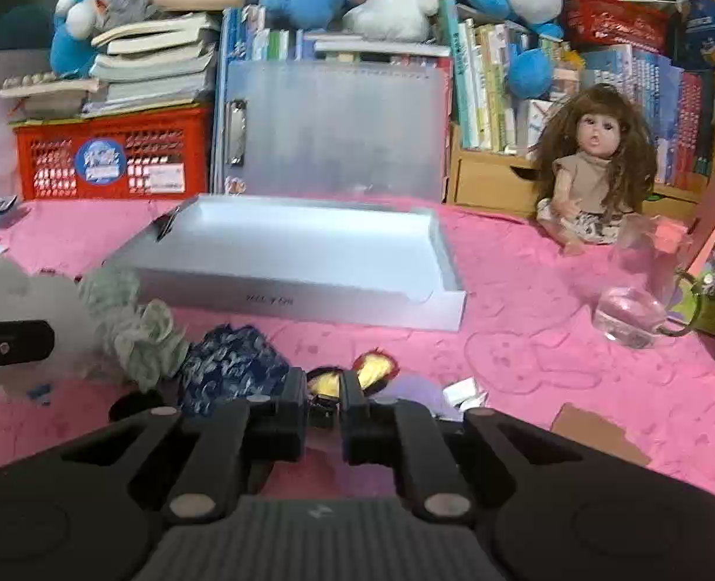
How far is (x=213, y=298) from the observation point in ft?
1.093

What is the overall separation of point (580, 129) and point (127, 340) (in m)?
0.606

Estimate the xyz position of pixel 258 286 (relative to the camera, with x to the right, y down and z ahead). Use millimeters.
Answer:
(-75, -3, 326)

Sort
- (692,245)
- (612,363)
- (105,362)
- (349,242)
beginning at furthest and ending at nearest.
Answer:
(349,242) > (692,245) > (612,363) > (105,362)

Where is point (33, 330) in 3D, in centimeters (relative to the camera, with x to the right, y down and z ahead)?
(-13.1, 1.8, 14.2)

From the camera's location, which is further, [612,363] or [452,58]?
[452,58]

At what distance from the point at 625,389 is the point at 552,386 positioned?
0.213ft

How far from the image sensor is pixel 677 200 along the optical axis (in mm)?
621

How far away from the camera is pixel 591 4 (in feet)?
1.847

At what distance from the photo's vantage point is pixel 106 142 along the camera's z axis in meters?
0.593

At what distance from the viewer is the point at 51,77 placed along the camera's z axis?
53.2 centimetres

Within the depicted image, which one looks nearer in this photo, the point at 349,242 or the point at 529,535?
the point at 529,535

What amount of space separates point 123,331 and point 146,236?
0.233 m

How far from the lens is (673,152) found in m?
0.633

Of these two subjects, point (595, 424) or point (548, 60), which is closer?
point (595, 424)

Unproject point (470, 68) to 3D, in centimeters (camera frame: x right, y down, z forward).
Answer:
(18.9, -35.5, 62.7)

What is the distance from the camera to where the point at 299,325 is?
0.332m

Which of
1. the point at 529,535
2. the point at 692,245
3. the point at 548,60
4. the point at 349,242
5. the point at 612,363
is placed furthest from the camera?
the point at 548,60

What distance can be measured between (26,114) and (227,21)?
16.36 inches

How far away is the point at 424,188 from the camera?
632 millimetres

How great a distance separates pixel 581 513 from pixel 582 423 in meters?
0.233

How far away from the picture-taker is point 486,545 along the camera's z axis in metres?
0.051

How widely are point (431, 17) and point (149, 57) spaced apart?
0.456 meters
